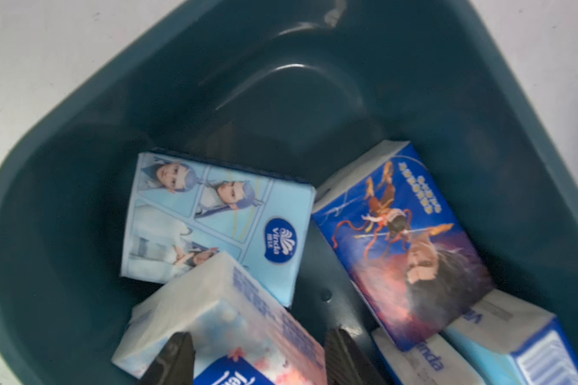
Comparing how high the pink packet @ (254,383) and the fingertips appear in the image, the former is lower.
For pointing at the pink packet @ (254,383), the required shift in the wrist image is down.
